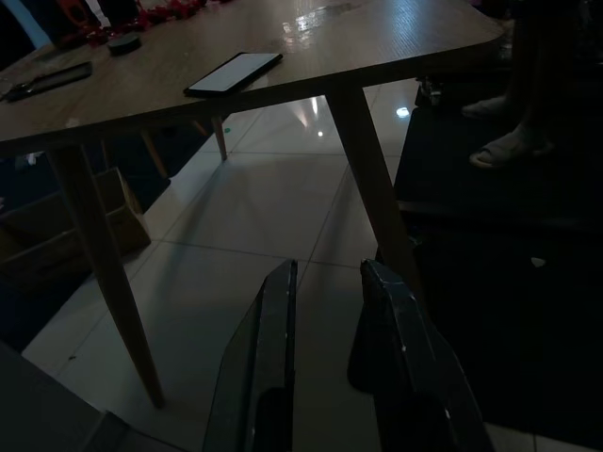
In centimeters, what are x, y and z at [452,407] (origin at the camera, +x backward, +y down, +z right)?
(-6.4, 3.1, 2.5)

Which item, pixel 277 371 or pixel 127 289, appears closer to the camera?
pixel 277 371

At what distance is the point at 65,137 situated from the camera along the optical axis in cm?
33.8

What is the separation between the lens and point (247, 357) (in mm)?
74

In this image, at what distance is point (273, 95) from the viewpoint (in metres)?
0.297

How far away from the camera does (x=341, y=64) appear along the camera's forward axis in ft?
0.961

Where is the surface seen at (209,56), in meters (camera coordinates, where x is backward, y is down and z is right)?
(-0.401, -0.179, -0.099)

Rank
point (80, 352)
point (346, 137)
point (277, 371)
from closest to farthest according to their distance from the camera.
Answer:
point (277, 371), point (346, 137), point (80, 352)

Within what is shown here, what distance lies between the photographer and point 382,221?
1.754 feet

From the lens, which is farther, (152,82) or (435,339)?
(152,82)

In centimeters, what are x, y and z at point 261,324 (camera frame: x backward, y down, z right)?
(-8.1, 2.1, -0.9)

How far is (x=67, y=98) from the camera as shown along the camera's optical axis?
417 millimetres

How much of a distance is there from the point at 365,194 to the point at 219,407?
1.527 feet

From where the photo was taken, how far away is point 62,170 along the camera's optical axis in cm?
56.4

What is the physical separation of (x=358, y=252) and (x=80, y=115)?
882 millimetres

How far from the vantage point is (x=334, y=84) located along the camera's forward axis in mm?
290

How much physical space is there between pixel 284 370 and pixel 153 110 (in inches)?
11.68

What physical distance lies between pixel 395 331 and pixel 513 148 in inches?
53.97

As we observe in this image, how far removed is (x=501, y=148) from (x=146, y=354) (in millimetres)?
1209

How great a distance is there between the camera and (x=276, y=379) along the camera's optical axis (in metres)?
0.069

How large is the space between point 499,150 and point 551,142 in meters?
0.170

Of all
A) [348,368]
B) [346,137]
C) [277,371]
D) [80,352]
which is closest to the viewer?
[277,371]

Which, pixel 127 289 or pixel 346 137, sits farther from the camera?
pixel 127 289
